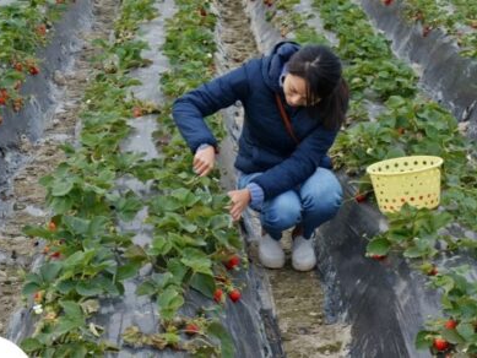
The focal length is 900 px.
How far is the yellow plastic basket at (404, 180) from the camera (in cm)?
444.5
